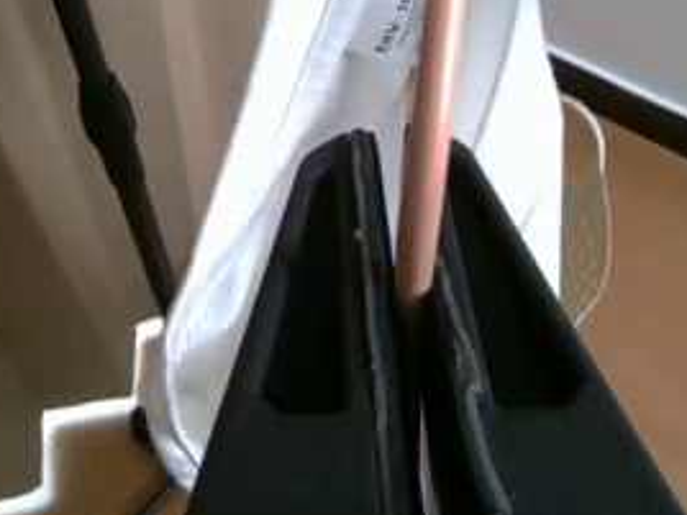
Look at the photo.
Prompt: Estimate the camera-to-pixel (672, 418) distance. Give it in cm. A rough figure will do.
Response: 131

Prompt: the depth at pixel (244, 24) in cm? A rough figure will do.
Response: 97

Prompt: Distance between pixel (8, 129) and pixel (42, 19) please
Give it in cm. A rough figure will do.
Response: 12

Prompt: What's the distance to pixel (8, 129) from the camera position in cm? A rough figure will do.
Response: 81

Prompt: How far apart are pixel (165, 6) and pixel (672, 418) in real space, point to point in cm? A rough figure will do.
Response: 99

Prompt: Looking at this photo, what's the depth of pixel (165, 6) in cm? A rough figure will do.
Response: 85

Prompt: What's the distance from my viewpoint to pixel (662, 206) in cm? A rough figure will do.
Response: 153

